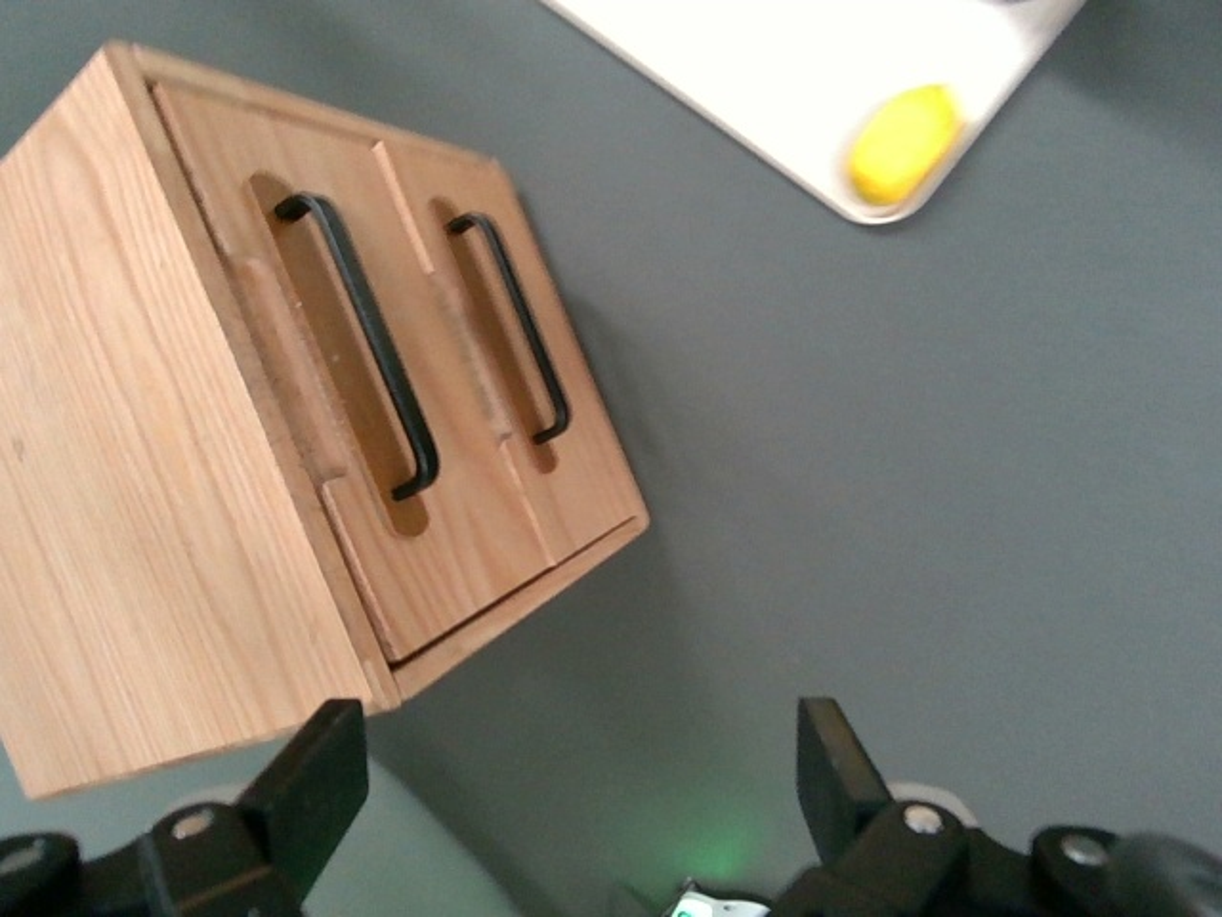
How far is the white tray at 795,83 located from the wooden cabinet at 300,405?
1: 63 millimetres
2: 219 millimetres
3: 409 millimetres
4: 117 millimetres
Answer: 3: 409 millimetres
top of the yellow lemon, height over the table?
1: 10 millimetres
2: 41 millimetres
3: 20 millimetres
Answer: 2: 41 millimetres
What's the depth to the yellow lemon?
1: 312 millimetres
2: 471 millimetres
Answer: 2: 471 millimetres
